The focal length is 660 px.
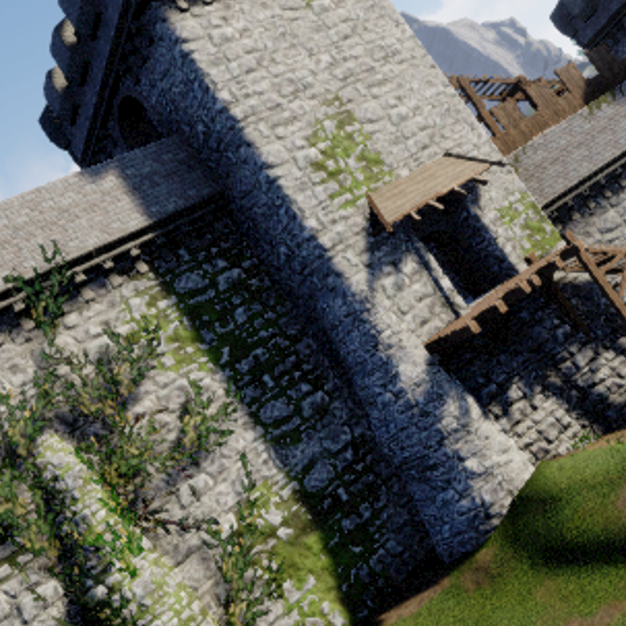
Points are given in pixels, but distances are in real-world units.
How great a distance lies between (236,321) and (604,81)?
2170 cm

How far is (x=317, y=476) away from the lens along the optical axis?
68.8 feet

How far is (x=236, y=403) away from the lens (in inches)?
810

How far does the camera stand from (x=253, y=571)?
18953 millimetres

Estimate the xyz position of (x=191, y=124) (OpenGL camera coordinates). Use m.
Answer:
(-4.22, 6.37, -22.25)

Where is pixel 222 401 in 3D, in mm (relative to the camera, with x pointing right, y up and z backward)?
(-2906, -2777, -20377)

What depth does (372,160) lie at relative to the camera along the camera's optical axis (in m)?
22.8

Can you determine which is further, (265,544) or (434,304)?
(434,304)

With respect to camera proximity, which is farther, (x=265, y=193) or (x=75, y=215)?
(x=265, y=193)

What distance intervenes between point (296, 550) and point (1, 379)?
9.98 m

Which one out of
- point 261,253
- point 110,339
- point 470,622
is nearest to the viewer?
point 470,622

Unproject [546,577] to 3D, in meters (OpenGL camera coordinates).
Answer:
(5.71, -6.59, -17.04)

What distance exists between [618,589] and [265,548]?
9.14 meters

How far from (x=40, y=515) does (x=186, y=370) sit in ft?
19.6

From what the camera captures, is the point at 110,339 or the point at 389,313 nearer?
the point at 110,339

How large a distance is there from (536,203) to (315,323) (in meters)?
10.0

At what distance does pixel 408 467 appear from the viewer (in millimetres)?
20614

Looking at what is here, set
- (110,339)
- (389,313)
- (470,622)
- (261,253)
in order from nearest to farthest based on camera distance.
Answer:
(470,622), (110,339), (389,313), (261,253)

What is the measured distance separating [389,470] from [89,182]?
13.5 meters

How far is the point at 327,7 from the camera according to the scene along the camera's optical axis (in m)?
24.6

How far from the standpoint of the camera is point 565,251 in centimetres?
2273

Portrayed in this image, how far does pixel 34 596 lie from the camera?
16064 mm

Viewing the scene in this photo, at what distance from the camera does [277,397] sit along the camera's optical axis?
70.0 feet
